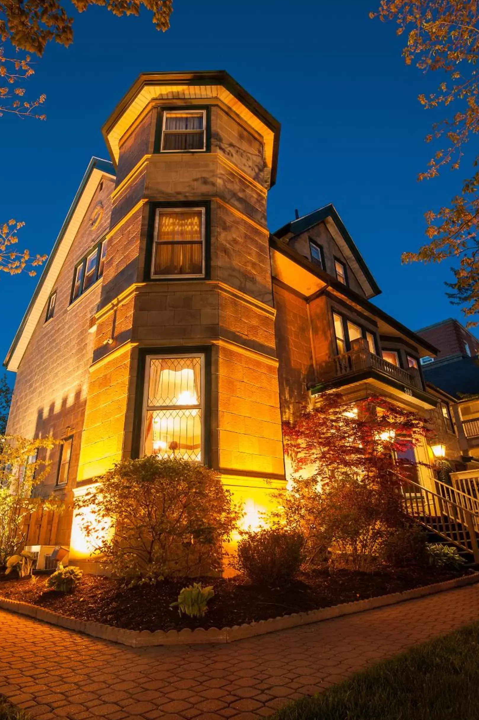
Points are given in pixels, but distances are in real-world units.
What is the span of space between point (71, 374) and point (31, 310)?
7.06 metres

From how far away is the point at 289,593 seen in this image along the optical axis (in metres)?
5.84

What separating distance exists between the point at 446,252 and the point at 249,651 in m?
5.85

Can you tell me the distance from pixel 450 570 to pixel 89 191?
1669 centimetres

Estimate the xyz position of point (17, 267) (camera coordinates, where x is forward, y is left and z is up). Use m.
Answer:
(6.58, 3.28, 1.37)

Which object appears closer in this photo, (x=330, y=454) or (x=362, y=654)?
(x=362, y=654)

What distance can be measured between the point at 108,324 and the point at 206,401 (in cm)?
338

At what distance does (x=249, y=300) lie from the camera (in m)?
9.87

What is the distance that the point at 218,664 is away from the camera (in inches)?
140

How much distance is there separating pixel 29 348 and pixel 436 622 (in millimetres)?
18207

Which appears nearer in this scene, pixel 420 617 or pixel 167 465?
pixel 420 617

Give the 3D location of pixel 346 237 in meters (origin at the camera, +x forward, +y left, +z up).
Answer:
(19.42, -4.81, 5.50)

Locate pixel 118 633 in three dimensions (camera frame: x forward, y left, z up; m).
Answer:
(4.45, 1.23, -2.78)

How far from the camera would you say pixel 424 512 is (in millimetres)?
10247

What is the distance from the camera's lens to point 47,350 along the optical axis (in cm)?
1628

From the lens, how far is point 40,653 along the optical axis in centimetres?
403

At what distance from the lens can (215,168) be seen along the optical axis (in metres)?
10.8

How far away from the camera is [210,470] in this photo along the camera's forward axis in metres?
6.93

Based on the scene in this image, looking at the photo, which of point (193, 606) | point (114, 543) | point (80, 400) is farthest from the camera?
point (80, 400)

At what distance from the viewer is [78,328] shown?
14.2 m

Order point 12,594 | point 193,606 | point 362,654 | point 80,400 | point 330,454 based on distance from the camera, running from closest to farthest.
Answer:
point 362,654 < point 193,606 < point 12,594 < point 330,454 < point 80,400

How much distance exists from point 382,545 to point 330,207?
49.3 feet

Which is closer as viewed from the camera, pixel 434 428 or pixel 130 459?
pixel 130 459
